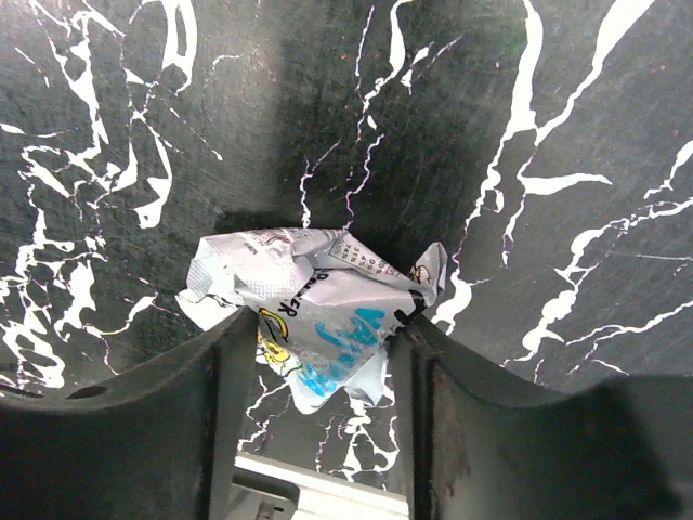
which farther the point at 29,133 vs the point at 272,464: the point at 272,464
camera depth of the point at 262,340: 14.2 cm
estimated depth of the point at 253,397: 19.3 cm
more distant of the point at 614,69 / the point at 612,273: the point at 612,273
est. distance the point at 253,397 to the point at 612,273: 15.1 cm
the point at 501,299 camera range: 14.2 cm
